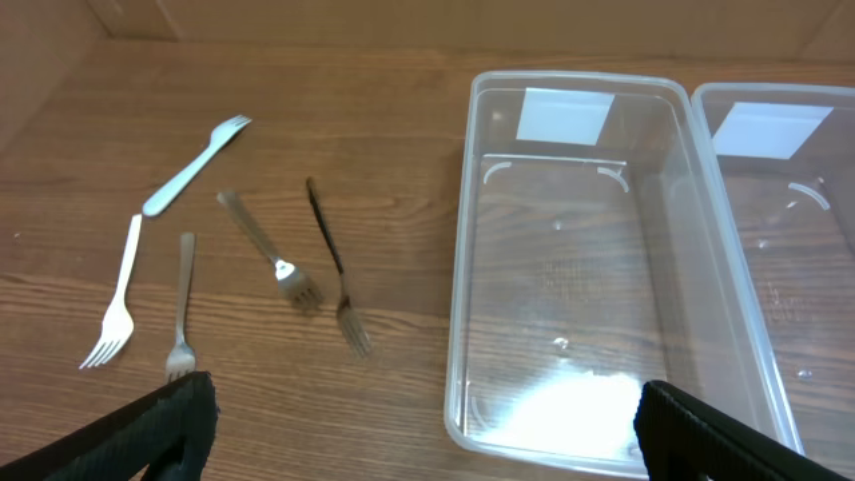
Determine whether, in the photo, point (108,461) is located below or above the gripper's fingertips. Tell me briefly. Point (108,461) appears below the gripper's fingertips in the photo.
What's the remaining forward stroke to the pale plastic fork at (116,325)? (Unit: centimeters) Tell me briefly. Estimated 23.5 centimetres.
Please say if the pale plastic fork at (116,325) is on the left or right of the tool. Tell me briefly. The pale plastic fork at (116,325)? left.
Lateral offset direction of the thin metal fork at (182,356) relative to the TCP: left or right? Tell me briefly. Confirmed: left.
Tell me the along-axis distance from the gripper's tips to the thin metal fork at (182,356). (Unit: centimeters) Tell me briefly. Approximately 21.2 centimetres.
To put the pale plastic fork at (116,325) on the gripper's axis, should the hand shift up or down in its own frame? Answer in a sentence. The gripper should go down.
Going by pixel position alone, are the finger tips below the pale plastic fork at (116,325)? Yes.
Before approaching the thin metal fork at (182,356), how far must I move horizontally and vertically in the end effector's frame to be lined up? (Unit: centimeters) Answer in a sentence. The gripper should go 20.7 centimetres left and 17.3 centimetres down.
